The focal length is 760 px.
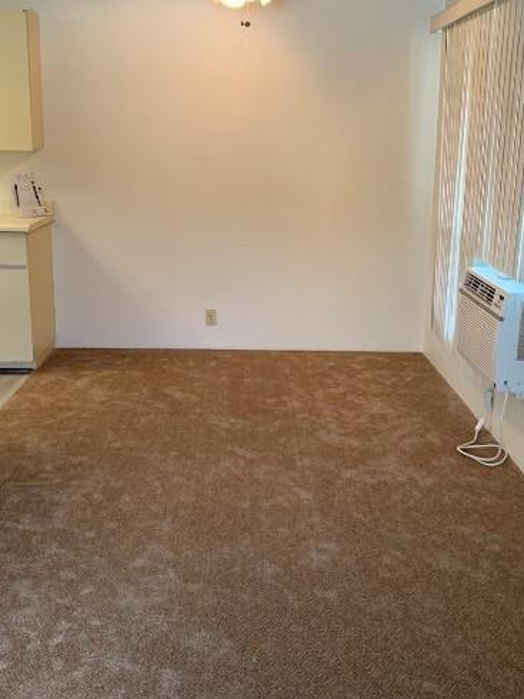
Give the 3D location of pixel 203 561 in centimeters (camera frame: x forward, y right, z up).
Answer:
(271, -21, -74)

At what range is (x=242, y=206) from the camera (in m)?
4.99

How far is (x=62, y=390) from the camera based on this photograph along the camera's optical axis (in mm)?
4391

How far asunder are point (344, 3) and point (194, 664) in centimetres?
400

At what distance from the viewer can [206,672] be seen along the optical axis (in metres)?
2.16

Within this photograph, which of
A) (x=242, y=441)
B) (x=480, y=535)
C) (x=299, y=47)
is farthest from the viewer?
(x=299, y=47)

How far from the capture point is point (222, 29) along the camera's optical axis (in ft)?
15.4

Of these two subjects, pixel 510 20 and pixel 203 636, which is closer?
pixel 203 636

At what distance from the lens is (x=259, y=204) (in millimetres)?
4990

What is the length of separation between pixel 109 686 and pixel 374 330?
138 inches

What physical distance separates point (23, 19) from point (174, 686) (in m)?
3.85

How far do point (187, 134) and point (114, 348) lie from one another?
151 centimetres

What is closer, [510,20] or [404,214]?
[510,20]

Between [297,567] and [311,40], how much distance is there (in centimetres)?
338

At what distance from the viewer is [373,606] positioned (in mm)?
2468

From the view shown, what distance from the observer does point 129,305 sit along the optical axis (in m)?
5.15

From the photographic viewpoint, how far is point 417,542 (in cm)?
285

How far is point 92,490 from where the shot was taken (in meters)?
3.21

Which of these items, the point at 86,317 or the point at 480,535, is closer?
the point at 480,535

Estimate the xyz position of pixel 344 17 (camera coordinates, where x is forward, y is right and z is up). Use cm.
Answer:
(470, 52, 208)

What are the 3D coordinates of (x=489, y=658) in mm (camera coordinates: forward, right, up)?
(2232, 650, -884)

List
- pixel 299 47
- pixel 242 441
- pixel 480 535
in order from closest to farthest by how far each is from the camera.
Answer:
pixel 480 535
pixel 242 441
pixel 299 47

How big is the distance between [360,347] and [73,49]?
2.69 meters
